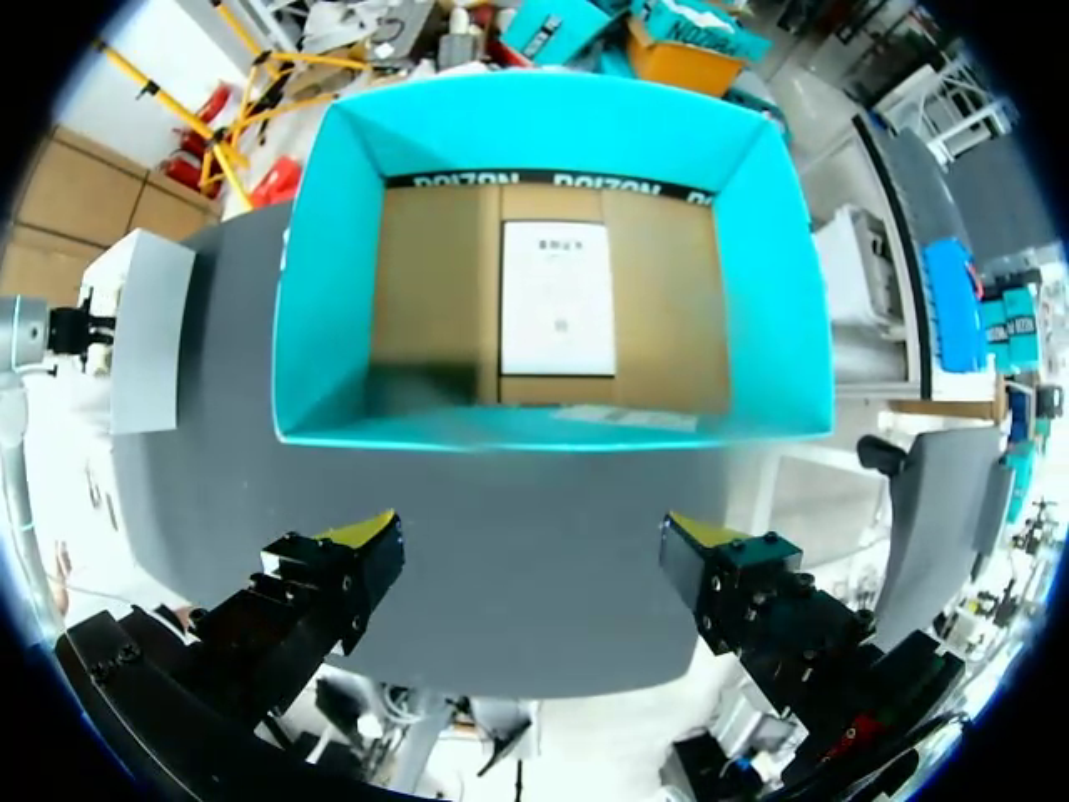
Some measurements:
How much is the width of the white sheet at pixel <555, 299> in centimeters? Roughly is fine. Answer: 11
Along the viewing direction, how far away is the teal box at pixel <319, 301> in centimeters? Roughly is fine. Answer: 24
